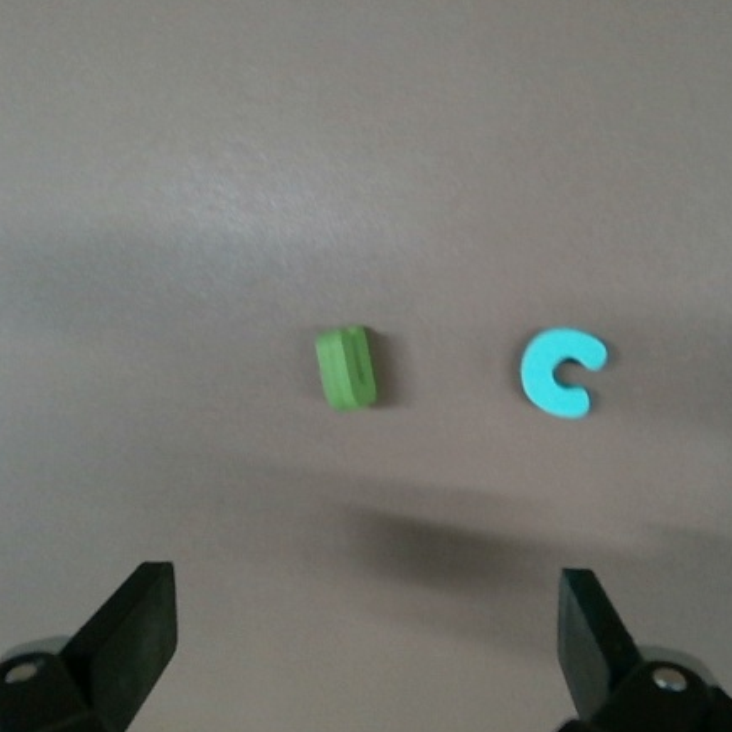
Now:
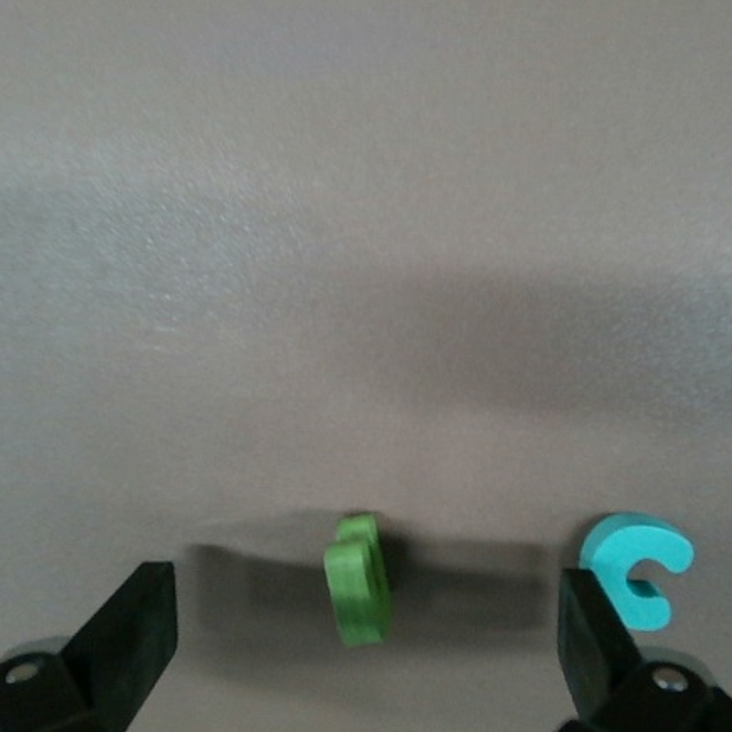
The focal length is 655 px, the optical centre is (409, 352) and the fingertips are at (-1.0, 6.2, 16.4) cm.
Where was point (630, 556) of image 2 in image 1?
[552, 353]
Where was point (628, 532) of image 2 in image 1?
[550, 334]
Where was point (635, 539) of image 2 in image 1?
[556, 339]
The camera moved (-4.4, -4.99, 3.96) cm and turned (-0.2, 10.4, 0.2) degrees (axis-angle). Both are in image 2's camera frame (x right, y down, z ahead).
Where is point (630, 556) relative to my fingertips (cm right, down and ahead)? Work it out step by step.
In image 1: (552, 353)
Lens distortion: small
Without the rotation = (552, 353) rotated by (0.2, -10.4, -0.2) degrees = (431, 350)
Disparity in y = 350 − 556 = -206 px
Pixels from centre = 350 − 352 = -2 px
Depth = (focal length × move down − pixels from centre × move ahead) / disparity = (655 × (-4.99) − (-2) × 3.96) / (-206) = (-3268.45 − (-7.92)) / (-206) = -3260.53 / (-206) = 15.8 cm
Right of the camera = (x − centre x) × depth / focal length = (630 − 409) × 15.8 / 655 = 5.3 cm
Down from the camera = (y − centre y) × depth / focal length = (556 − 352) × 15.8 / 655 = 4.9 cm
From the fingertips = (right, down, depth) − fingertips = (5.3, 4.9, 15.8) − (-1.0, 6.2, 16.4) = (6.3, -1.3, -0.6) cm
Would closing now pinch that exact spot? no
